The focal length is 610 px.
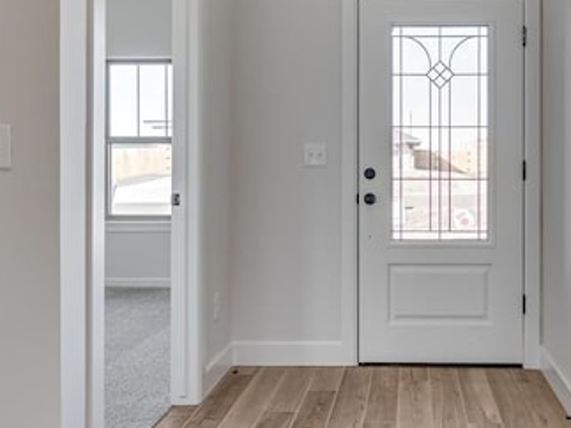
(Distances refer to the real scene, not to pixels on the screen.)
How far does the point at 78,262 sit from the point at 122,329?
2.55 m

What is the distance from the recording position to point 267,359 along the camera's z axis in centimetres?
345

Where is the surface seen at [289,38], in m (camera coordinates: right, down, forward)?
(0.03, -0.96, 3.31)

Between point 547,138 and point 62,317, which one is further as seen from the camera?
point 547,138

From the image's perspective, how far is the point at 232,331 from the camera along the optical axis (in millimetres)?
3481

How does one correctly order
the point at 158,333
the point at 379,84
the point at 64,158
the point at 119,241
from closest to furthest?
the point at 64,158 < the point at 379,84 < the point at 158,333 < the point at 119,241

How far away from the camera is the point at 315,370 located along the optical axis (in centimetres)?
335

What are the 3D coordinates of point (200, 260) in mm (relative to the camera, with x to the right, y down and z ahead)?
(-372, 208, 2968)

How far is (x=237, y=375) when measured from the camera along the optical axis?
3340mm

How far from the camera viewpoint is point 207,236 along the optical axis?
3.04 m

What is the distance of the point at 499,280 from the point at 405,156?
837 mm

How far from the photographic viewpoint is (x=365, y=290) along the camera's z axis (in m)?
3.34

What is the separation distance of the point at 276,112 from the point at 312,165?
13.7 inches

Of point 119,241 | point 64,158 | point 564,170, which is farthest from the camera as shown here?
point 119,241

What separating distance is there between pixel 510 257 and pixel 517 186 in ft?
1.26

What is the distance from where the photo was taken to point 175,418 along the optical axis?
287 cm

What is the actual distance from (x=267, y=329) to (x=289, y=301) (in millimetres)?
192

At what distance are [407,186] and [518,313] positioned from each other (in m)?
0.91

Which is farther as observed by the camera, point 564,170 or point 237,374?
point 237,374

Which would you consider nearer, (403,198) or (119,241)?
(403,198)

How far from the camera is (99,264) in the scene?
211 cm

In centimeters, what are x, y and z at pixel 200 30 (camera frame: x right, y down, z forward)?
(-38, -85, 288)

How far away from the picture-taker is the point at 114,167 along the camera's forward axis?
234 inches
